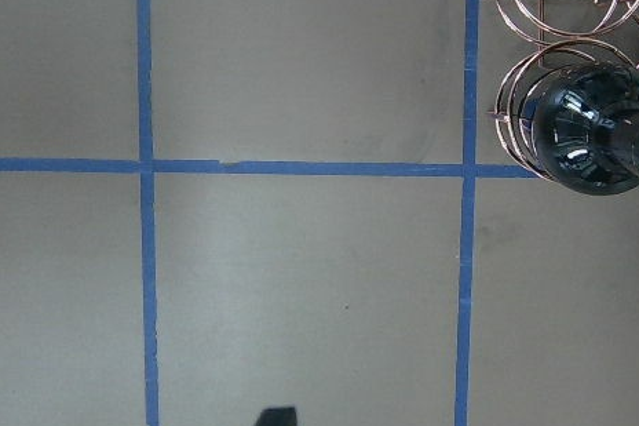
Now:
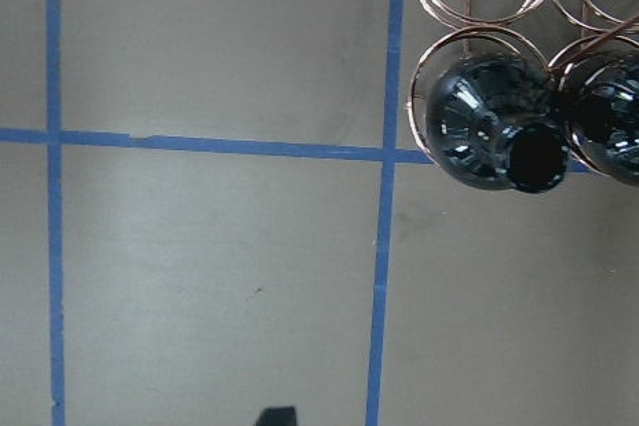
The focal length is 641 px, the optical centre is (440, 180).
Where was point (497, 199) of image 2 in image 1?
[576, 210]
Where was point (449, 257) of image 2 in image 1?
[531, 268]
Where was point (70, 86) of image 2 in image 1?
[162, 116]
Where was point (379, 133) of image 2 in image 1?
[459, 149]
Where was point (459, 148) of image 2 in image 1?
[570, 154]
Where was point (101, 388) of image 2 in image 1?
[194, 411]
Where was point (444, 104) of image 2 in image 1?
[554, 114]
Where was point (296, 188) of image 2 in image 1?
[381, 206]
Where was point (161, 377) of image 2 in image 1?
[253, 397]
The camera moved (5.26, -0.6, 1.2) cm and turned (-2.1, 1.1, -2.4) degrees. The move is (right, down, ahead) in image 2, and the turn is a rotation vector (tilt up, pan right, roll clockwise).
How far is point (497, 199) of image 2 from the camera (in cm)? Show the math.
Same point in image 1: (576, 210)
Lens distortion: small
Without the rotation = (576, 210) rotated by (2.1, -1.1, 2.4) degrees = (562, 192)
Disparity in x = 562 − 497 = 65 px
Pixels from centre = 562 − 440 = 122 px
Depth = (focal length × move right − pixels from centre × move ahead) / disparity = (641 × 5.26 − 122 × 1.2) / 65 = (3371.66 − 146.4) / 65 = 3225.26 / 65 = 49.6 cm
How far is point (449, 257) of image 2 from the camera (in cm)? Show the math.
Same point in image 1: (531, 268)
Lens distortion: small
Without the rotation = (531, 268) rotated by (2.1, -1.1, 2.4) degrees = (515, 247)
Disparity in x = 515 − 449 = 66 px
Pixels from centre = 515 − 440 = 75 px
Depth = (focal length × move right − pixels from centre × move ahead) / disparity = (641 × 5.26 − 75 × 1.2) / 66 = (3371.66 − 90) / 66 = 3281.66 / 66 = 49.7 cm
